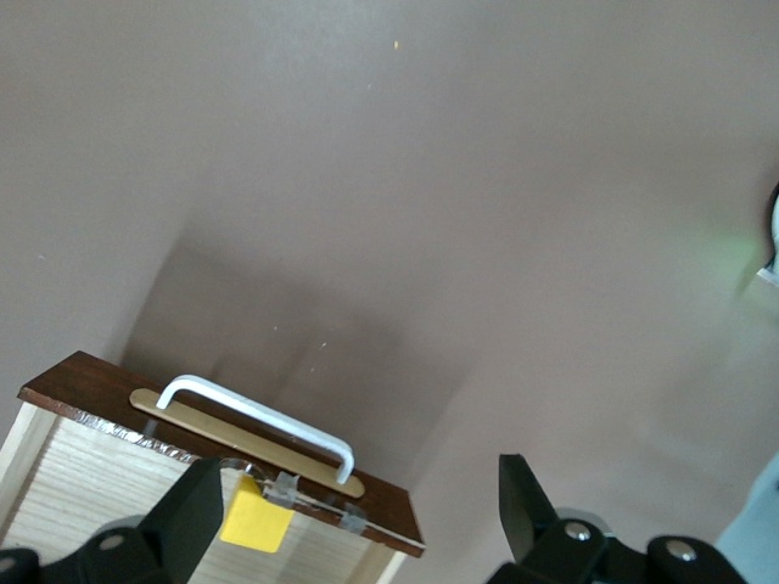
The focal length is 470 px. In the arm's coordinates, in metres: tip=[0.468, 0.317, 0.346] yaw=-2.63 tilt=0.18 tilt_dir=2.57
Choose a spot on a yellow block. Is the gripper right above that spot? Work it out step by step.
Yellow block: at (256, 523)
Where the gripper would land: (350, 260)
Error right in the image: about -0.083 m
Error up in the image: about -0.172 m
Image right, in the arm's axes = (cos(yaw), sin(yaw)) = (cos(-2.63), sin(-2.63)) = (-0.872, -0.490)
Image up, in the arm's axes = (-sin(yaw), cos(yaw)) = (0.490, -0.872)
Move = error right * image right + error up * image up = -0.083 * (-0.872, -0.490) + (-0.172) * (0.490, -0.872) = (-0.012, 0.191) m
Target = tip + move = (0.468, 0.317) + (-0.012, 0.191) = (0.456, 0.508) m
Distance to move = sqrt((-0.012)^2 + 0.191^2) = 0.191 m
Lined up (within 0.02 m)? 0.191 >= 0.02, so no
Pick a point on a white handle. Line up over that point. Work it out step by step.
White handle: at (192, 383)
Where the gripper would land: (350, 260)
Error right in the image: about -0.125 m
Error up in the image: about -0.061 m
Image right, in the arm's axes = (cos(yaw), sin(yaw)) = (cos(-2.63), sin(-2.63)) = (-0.872, -0.490)
Image up, in the arm's axes = (-sin(yaw), cos(yaw)) = (0.490, -0.872)
Move = error right * image right + error up * image up = -0.125 * (-0.872, -0.490) + (-0.061) * (0.490, -0.872) = (0.079, 0.114) m
Target = tip + move = (0.468, 0.317) + (0.079, 0.114) = (0.547, 0.431) m
Distance to move = sqrt(0.079^2 + 0.114^2) = 0.139 m
Lined up before the move (within 0.02 m)? 0.139 >= 0.02, so no
